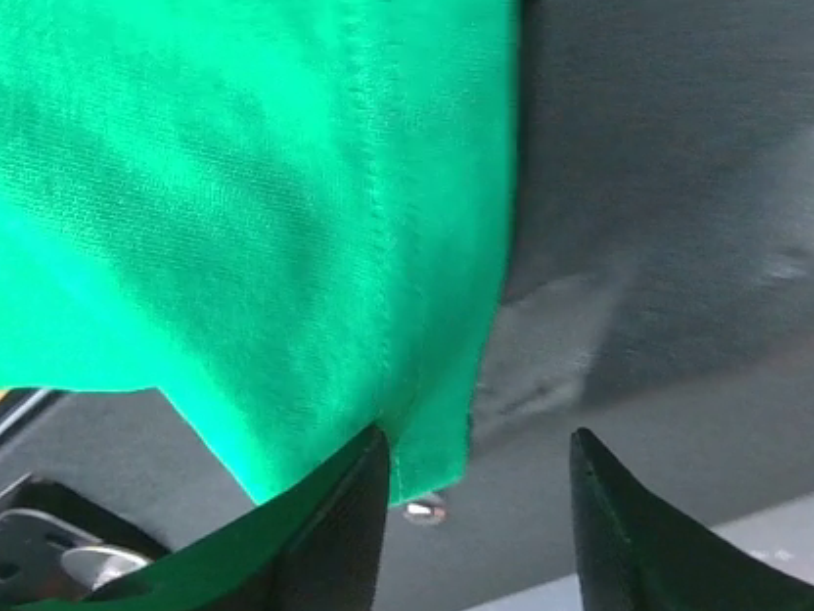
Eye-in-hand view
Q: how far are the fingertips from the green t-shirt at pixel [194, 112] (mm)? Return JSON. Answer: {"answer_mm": 76}
